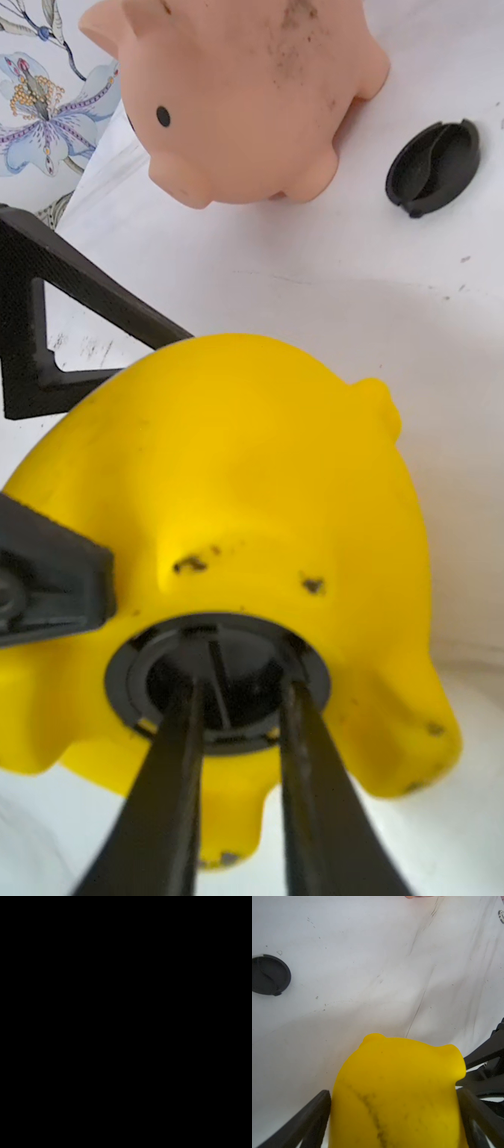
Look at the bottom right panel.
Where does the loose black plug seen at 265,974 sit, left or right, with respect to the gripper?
left
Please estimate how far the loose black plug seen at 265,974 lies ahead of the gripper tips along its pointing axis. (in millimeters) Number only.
69
